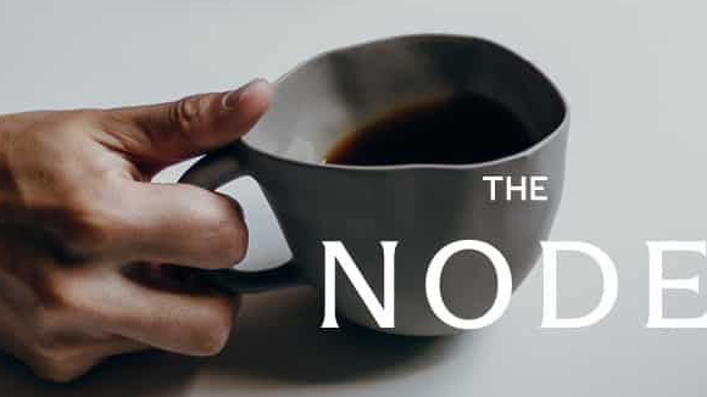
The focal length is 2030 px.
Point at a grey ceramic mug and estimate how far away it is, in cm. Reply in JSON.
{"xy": [397, 189], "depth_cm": 61.3}
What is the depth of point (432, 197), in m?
0.62
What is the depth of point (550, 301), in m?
0.69
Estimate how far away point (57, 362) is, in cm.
66.6
